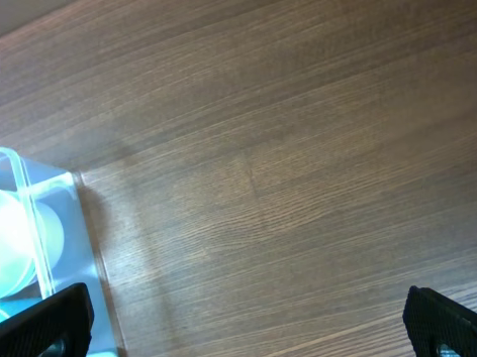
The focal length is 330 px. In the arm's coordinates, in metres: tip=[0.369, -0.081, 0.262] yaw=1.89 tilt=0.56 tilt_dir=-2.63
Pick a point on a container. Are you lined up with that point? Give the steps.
Container: at (18, 245)
Going straight down, the gripper lands at: (286, 239)
Gap right in the image ≈ -0.322 m
Gap up in the image ≈ -0.012 m
Image right, in the arm's axes = (cos(yaw), sin(yaw)) = (cos(1.89), sin(1.89)) = (-0.314, 0.949)
Image up, in the arm's axes = (-sin(yaw), cos(yaw)) = (-0.949, -0.314)
Move = gap right · image right + gap up · image up = -0.322 · (-0.314, 0.949) + (-0.012) · (-0.949, -0.314) = (0.112, -0.302) m
Goal = tip + move = (0.369, -0.081) + (0.112, -0.302) = (0.481, -0.383) m
Length of the move = √(0.112² + (-0.302)²) = 0.322 m
Lined up (within 0.02 m)? 0.322 ≥ 0.02, so no
